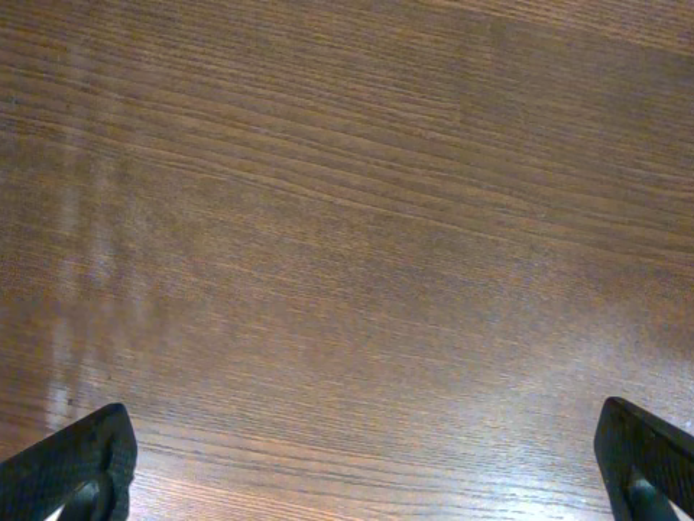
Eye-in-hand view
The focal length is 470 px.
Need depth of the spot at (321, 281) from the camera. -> Roughly 25.5 centimeters from the viewpoint.
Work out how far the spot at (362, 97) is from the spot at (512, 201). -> 9.4 centimeters
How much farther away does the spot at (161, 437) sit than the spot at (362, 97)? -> 3.9 centimeters behind.
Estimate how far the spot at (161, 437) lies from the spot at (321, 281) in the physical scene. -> Somewhere around 13.4 centimeters.
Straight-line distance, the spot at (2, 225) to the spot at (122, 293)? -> Roughly 7.5 centimeters in a straight line.
